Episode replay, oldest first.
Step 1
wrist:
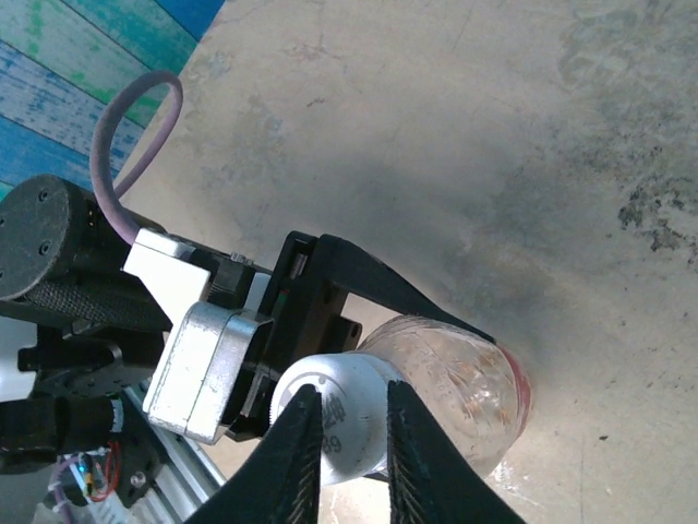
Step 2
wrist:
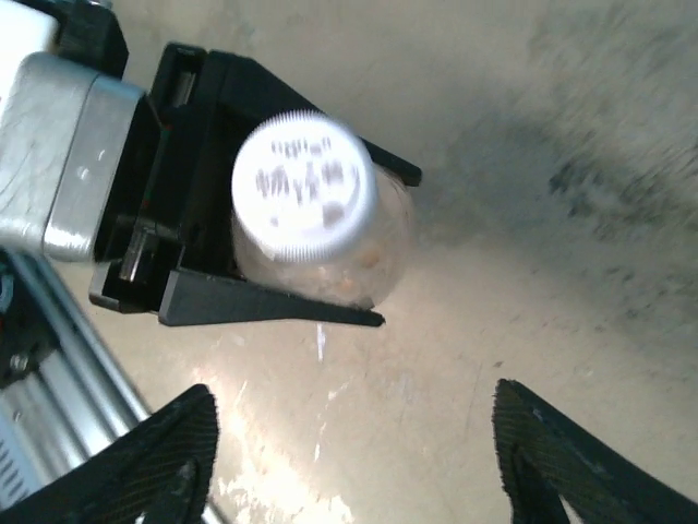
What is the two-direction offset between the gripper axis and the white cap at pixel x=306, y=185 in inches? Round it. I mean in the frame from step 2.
left by 0; up by 2

